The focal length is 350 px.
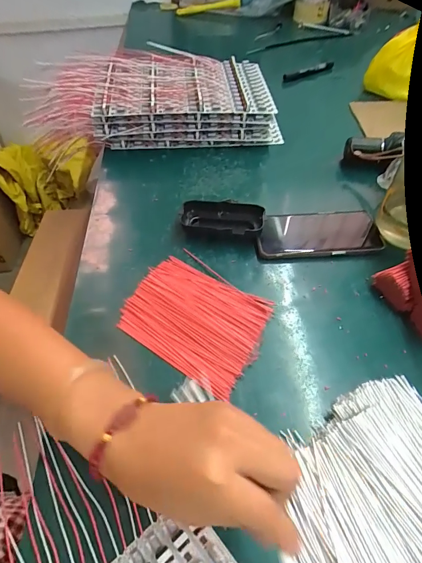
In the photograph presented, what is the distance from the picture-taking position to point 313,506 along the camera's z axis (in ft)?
0.895

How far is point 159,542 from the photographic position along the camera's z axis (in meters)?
0.263

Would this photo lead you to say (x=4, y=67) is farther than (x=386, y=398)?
Yes

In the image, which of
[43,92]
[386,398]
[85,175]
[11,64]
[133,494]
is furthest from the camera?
[85,175]

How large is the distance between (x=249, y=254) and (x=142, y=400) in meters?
0.249

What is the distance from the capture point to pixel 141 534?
0.268m

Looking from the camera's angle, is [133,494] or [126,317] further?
[126,317]

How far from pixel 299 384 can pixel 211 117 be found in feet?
1.395

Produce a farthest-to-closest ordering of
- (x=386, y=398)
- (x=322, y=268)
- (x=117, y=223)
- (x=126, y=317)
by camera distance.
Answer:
(x=117, y=223) > (x=322, y=268) > (x=126, y=317) > (x=386, y=398)

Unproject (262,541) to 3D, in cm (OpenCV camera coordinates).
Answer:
(3.0, 14.9, 20.2)

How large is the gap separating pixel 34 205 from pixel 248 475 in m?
1.354

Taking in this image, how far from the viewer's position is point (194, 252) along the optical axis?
45.4 cm

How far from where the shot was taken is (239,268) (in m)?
0.439

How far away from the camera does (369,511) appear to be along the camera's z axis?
265mm

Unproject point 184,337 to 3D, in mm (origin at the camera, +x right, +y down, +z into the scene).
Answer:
(-28, 59, 370)

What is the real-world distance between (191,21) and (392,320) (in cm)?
84.3

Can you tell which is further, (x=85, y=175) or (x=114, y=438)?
(x=85, y=175)

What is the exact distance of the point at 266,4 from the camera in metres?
0.838

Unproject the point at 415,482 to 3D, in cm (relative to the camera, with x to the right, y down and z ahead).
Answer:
(15.8, 15.5, 27.2)

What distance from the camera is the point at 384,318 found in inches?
15.62

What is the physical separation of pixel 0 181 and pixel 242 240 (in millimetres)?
1133

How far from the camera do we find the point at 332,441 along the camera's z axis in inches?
11.58

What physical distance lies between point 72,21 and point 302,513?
3.765 ft
